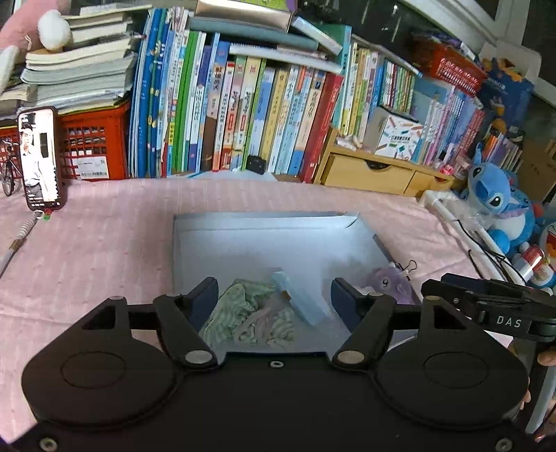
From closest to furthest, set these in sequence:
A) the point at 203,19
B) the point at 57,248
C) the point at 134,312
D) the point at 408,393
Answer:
the point at 408,393 → the point at 134,312 → the point at 57,248 → the point at 203,19

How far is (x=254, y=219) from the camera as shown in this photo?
0.370 metres

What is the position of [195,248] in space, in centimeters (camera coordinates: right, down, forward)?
(-10.6, 3.8, 32.7)

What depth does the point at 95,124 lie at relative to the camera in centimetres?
31.4

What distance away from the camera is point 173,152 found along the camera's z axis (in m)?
0.437

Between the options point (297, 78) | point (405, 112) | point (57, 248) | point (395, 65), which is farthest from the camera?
point (405, 112)

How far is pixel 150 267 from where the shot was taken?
0.290 m

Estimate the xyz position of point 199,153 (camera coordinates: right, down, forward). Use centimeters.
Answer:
(-14.3, -12.4, 46.0)

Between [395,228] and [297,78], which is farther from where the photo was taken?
[395,228]

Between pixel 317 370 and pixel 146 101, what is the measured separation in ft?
1.402

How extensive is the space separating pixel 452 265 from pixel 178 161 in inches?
22.87

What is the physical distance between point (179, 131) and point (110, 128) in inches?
4.97

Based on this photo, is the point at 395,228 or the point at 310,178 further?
the point at 310,178

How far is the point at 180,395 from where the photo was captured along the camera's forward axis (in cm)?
4.5

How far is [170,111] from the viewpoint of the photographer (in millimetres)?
376

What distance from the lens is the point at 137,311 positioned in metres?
0.081

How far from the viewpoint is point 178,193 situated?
412 mm

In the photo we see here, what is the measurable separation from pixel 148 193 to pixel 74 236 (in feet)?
0.474

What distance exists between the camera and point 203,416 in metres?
0.040

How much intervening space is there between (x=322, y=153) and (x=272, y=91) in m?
0.157

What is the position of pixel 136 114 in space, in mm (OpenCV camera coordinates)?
(-228, -171, 356)

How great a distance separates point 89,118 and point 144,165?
0.141 meters

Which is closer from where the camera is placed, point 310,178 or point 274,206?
point 274,206
